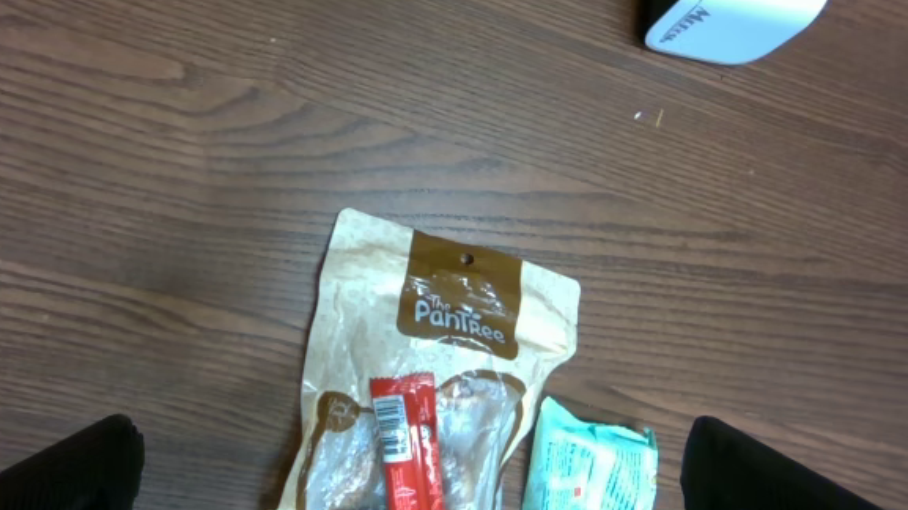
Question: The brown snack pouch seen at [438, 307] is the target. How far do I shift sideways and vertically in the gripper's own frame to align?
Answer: To line the gripper up with the brown snack pouch seen at [438, 307] in its own frame, it should move 17 mm right and 69 mm down.

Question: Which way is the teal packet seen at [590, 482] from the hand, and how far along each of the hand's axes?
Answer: 105 mm right, 166 mm down and 134 mm forward to reach the teal packet seen at [590, 482].

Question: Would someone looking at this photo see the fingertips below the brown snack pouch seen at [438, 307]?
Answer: Yes.

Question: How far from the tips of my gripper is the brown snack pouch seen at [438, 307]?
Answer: About 179 mm.

